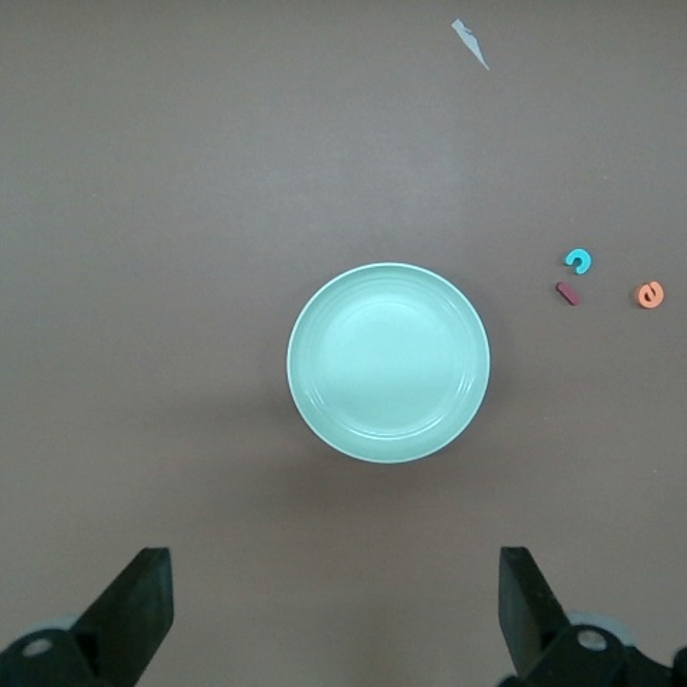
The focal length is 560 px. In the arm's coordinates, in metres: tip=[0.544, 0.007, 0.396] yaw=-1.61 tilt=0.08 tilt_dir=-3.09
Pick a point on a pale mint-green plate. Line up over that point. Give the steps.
Pale mint-green plate: at (388, 347)
Spot straight below the gripper: (359, 345)
Offset right in the picture: about 0.029 m
Offset up in the picture: about -0.002 m
Picture right, in the arm's axes = (cos(yaw), sin(yaw)) = (cos(-1.61), sin(-1.61)) = (-0.039, -0.999)
Picture up, in the arm's axes = (-sin(yaw), cos(yaw)) = (0.999, -0.039)
Move = offset right * picture right + offset up * picture up = 0.029 * (-0.039, -0.999) + (-0.002) * (0.999, -0.039) = (-0.003, -0.029) m
New position = tip + move = (0.544, 0.007) + (-0.003, -0.029) = (0.541, -0.022) m
Length of the move = sqrt((-0.003)^2 + (-0.029)^2) = 0.029 m
Lined up before the move (within 0.02 m)? 0.029 >= 0.02, so no
